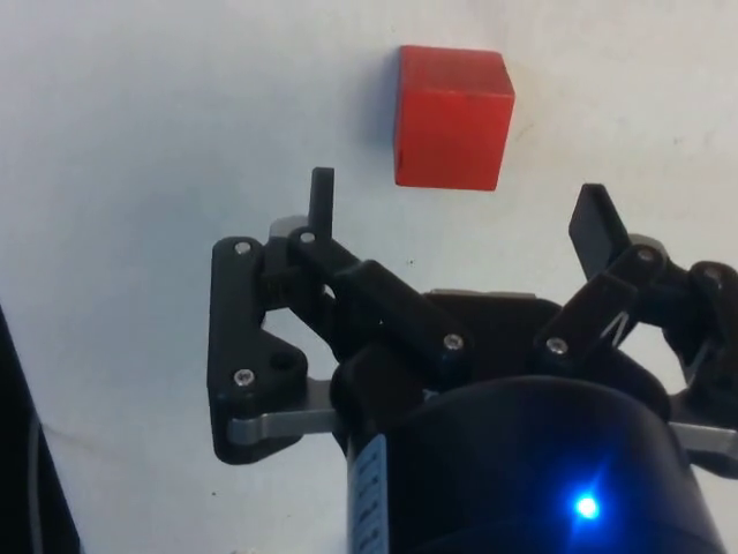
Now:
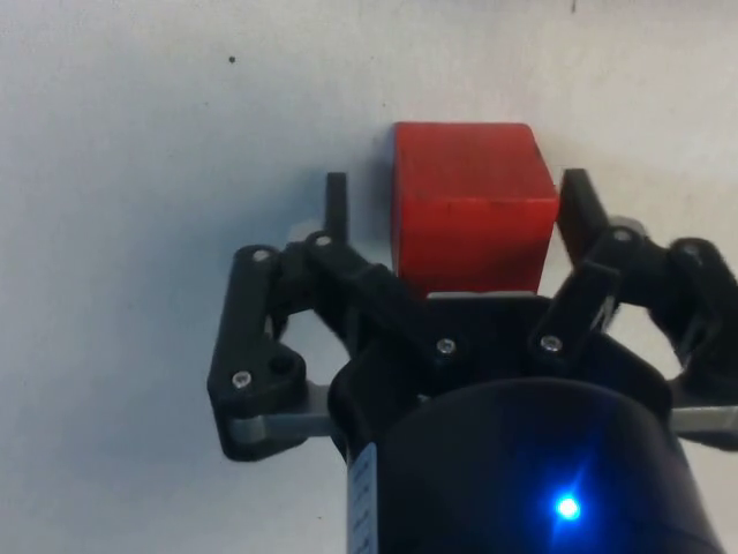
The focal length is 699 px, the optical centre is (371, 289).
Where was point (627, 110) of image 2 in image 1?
[573, 46]
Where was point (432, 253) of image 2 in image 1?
[422, 134]
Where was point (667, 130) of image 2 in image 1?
[602, 65]
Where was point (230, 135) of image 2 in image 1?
[277, 47]
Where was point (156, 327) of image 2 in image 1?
[205, 208]
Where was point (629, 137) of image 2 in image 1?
[574, 69]
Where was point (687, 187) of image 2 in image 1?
[619, 113]
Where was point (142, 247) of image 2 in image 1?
[202, 137]
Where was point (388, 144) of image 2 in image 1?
[394, 63]
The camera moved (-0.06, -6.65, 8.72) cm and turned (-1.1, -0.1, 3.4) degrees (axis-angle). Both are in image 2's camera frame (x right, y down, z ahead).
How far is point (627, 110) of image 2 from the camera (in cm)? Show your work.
Match in image 1: (573, 46)
Lens distortion: small
Corrected for the turn = (573, 46) rotated by (1.1, 0.1, -3.4) degrees = (560, 19)
Shift in y = 19 - 110 = -91 px
Pixels from centre = 19 - 289 = -270 px
Depth = (focal length * move down - pixels from centre * move ahead) / shift = (699 * (-6.65) - (-270) * 8.72) / (-91) = (-4648.35 - (-2354.4)) / (-91) = -2293.95 / (-91) = 25.2 cm
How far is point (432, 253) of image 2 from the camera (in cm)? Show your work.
Match in image 1: (422, 134)
Lens distortion: small
Corrected for the turn = (422, 134) rotated by (1.1, 0.1, -3.4) degrees = (414, 117)
Shift in y = 117 - 253 = -136 px
Pixels from centre = 117 - 289 = -172 px
Depth = (focal length * move down - pixels from centre * move ahead) / shift = (699 * (-6.65) - (-172) * 8.72) / (-136) = (-4648.35 - (-1499.84)) / (-136) = -3148.51 / (-136) = 23.2 cm
